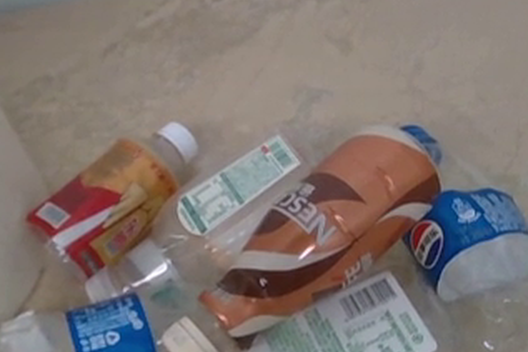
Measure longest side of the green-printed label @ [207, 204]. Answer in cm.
7.6 centimetres.

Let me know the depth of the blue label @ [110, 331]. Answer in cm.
It's roughly 34.8 centimetres from the lens.

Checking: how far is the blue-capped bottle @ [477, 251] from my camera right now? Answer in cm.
33.8 centimetres.

